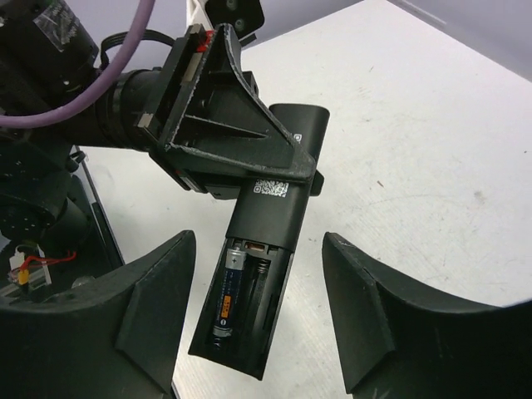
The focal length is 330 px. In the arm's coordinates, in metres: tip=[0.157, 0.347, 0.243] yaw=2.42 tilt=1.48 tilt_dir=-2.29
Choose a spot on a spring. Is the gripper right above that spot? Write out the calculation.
Spring: at (263, 266)
Going straight down, the gripper lands at: (261, 257)
Error right in the picture ≈ 0.000 m
Error up in the picture ≈ -0.004 m
Picture right, in the arm's axes = (cos(yaw), sin(yaw)) = (cos(2.42), sin(2.42)) = (-0.751, 0.661)
Picture up, in the arm's axes = (-sin(yaw), cos(yaw)) = (-0.661, -0.751)
Move = error right * picture right + error up * picture up = 0.000 * (-0.751, 0.661) + (-0.004) * (-0.661, -0.751) = (0.003, 0.003) m
New position = tip + move = (0.157, 0.347) + (0.003, 0.003) = (0.160, 0.350) m
Distance to move = sqrt(0.003^2 + 0.003^2) = 0.004 m
Lined up (within 0.02 m)? 0.004 < 0.02, so yes
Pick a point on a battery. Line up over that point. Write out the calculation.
Battery: at (235, 259)
Going straight down, the gripper lands at: (261, 257)
Error right in the picture ≈ -0.013 m
Error up in the picture ≈ -0.002 m
Picture right, in the arm's axes = (cos(yaw), sin(yaw)) = (cos(2.42), sin(2.42)) = (-0.751, 0.661)
Picture up, in the arm's axes = (-sin(yaw), cos(yaw)) = (-0.661, -0.751)
Move = error right * picture right + error up * picture up = -0.013 * (-0.751, 0.661) + (-0.002) * (-0.661, -0.751) = (0.011, -0.007) m
New position = tip + move = (0.157, 0.347) + (0.011, -0.007) = (0.168, 0.340) m
Distance to move = sqrt(0.011^2 + (-0.007)^2) = 0.013 m
Lined up already (within 0.02 m)? 0.013 < 0.02, so yes
